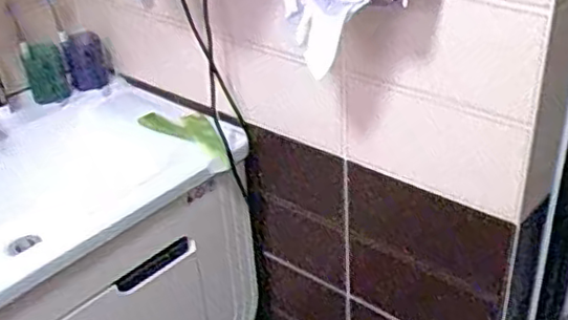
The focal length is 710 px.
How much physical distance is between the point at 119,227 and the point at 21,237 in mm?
278

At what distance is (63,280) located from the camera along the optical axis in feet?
3.763

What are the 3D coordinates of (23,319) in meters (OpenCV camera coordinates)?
(-0.415, 0.254, 1.120)

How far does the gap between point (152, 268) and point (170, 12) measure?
531mm

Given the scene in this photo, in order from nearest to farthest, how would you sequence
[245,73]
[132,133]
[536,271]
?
[536,271]
[245,73]
[132,133]

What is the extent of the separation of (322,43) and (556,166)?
1.249ft

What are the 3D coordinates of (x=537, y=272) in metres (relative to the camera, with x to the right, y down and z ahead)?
(0.410, 0.182, 1.146)

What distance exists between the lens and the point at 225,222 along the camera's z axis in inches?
51.26

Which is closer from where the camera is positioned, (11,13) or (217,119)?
(217,119)

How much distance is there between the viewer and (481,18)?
957 mm

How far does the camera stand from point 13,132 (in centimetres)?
149.9

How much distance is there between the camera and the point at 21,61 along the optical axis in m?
1.722

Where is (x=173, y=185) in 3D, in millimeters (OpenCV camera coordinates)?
(-196, 45, 1264)

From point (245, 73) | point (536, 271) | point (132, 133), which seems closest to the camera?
point (536, 271)

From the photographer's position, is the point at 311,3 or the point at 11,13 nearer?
the point at 311,3

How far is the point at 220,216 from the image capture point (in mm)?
1287

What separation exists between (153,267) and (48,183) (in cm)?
32.7

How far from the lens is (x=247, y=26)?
1.180 m

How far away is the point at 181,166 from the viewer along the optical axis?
1.291 meters

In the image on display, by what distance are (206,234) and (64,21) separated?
677mm

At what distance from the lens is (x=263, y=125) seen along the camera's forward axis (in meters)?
1.338

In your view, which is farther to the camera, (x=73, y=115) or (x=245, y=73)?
(x=73, y=115)

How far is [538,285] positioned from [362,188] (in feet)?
1.089
